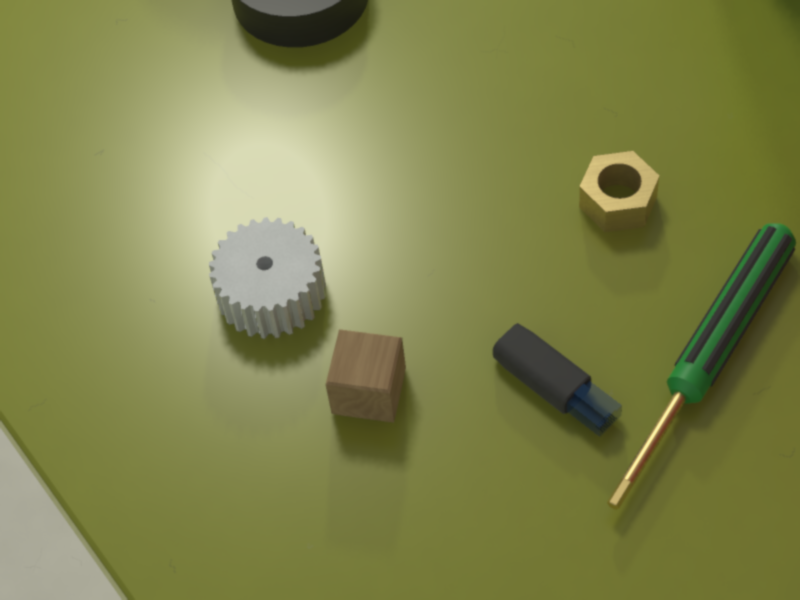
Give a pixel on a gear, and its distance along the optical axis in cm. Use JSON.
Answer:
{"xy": [267, 277], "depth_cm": 61.6}

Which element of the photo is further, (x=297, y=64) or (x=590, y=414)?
(x=297, y=64)

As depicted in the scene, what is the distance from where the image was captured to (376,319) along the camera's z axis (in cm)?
62.6

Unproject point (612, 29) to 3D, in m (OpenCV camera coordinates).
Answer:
(0.085, -0.109, 0.692)

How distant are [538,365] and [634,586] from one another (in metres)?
0.084

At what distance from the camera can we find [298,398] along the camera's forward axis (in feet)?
2.001

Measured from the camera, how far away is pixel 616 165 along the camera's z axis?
2.101 feet

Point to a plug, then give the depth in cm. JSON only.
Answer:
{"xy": [555, 378], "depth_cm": 59.4}

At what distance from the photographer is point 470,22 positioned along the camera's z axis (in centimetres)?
69.9

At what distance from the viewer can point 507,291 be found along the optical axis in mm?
628

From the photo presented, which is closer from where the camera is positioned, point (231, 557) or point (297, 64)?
point (231, 557)

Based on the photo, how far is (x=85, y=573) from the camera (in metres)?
1.323

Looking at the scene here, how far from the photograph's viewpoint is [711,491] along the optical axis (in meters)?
0.580

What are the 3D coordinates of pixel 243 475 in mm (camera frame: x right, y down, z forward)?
(-54, 61, 595)

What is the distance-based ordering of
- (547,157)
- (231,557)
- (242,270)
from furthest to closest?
(547,157) > (242,270) > (231,557)

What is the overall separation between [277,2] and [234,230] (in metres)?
0.100

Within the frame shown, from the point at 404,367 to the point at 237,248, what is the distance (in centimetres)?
7.5

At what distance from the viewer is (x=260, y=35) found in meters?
0.699

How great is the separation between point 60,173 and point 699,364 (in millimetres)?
259
